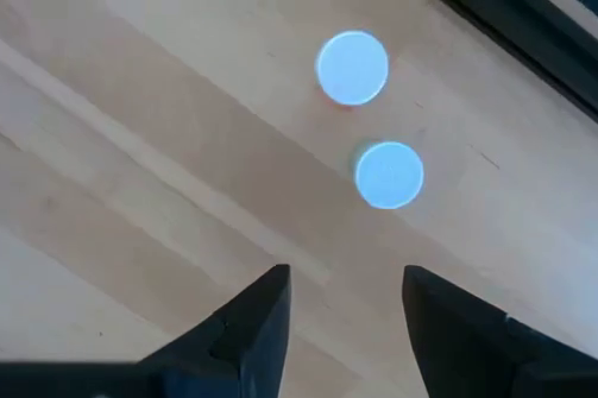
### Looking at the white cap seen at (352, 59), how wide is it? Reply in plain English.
The estimated width of the white cap seen at (352, 59) is 26 mm.

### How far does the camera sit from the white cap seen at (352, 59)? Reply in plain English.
Seen from the camera, the white cap seen at (352, 59) lies at a depth of 139 mm.

